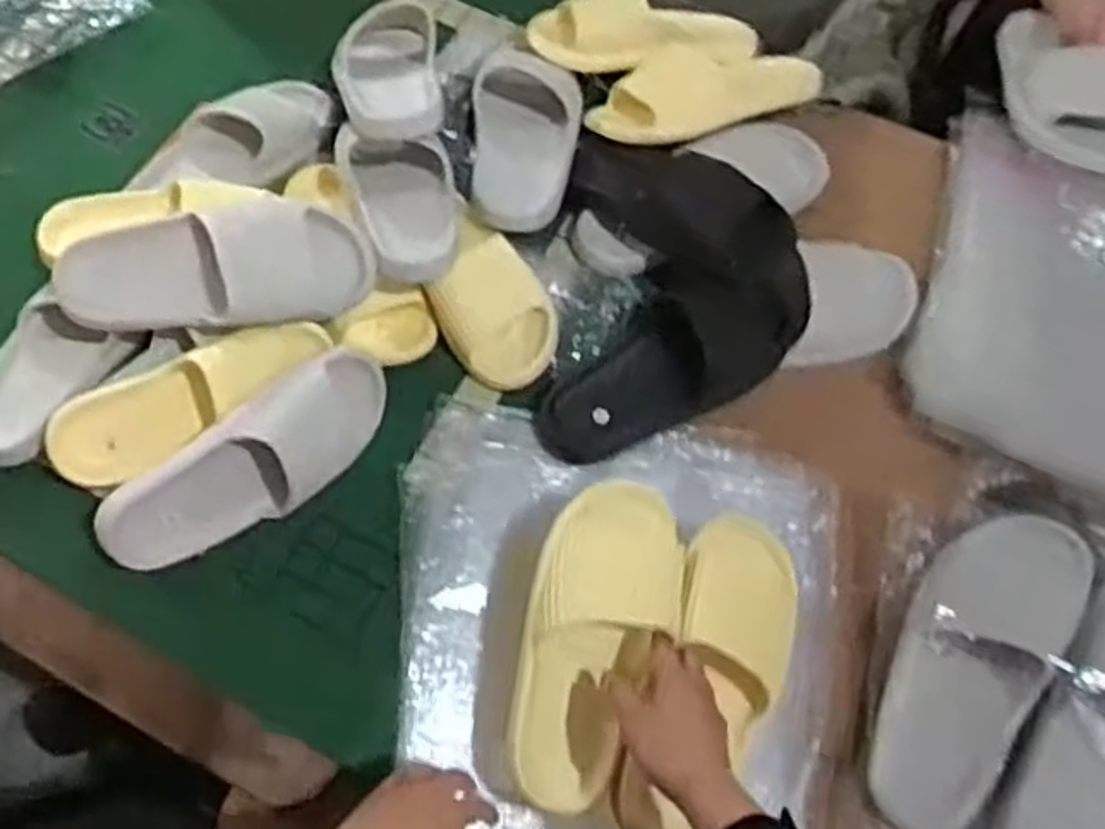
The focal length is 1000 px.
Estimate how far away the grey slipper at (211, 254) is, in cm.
88.4
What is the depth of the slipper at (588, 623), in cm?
73.3
